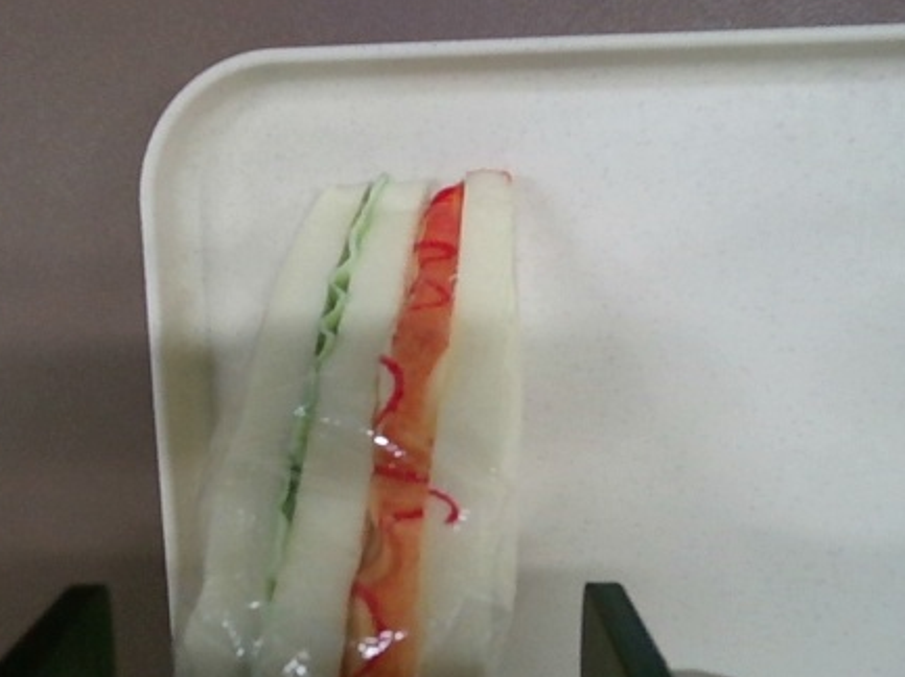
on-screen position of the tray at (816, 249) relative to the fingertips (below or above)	Above
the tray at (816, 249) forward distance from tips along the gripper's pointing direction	0.041m
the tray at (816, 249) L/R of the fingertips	Right
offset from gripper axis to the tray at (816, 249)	Right 0.102m; up 0.069m
